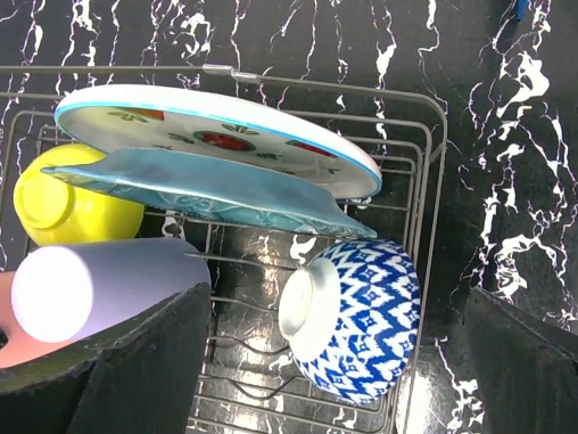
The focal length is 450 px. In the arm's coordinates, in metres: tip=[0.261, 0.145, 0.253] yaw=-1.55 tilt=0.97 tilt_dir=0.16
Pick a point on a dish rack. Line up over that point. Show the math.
Dish rack: at (254, 401)
Where the gripper would land: (377, 287)
Gap right in the picture: about -0.130 m
Gap up in the picture: about -0.105 m
Picture right, in the arm's axes = (cos(yaw), sin(yaw)) = (cos(-1.55), sin(-1.55)) = (0.021, -1.000)
Picture up, in the arm's axes = (-sin(yaw), cos(yaw)) = (1.000, 0.021)
Move = gap right * picture right + gap up * picture up = -0.130 * (0.021, -1.000) + (-0.105) * (1.000, 0.021) = (-0.108, 0.128) m
New position = tip + move = (0.261, 0.145) + (-0.108, 0.128) = (0.153, 0.273) m
Length of the move = sqrt((-0.108)^2 + 0.128^2) = 0.167 m
Lined up to begin with (within 0.02 m)? 0.167 >= 0.02, so no
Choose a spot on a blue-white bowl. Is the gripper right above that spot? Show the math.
Blue-white bowl: at (349, 308)
Where the gripper would land: (377, 287)
Gap right in the picture: about -0.017 m
Gap up in the picture: about -0.013 m
Picture right, in the arm's axes = (cos(yaw), sin(yaw)) = (cos(-1.55), sin(-1.55)) = (0.021, -1.000)
Picture up, in the arm's axes = (-sin(yaw), cos(yaw)) = (1.000, 0.021)
Move = gap right * picture right + gap up * picture up = -0.017 * (0.021, -1.000) + (-0.013) * (1.000, 0.021) = (-0.013, 0.017) m
New position = tip + move = (0.261, 0.145) + (-0.013, 0.017) = (0.248, 0.162) m
Length of the move = sqrt((-0.013)^2 + 0.017^2) = 0.021 m
Lined up (within 0.02 m)? 0.021 >= 0.02, so no
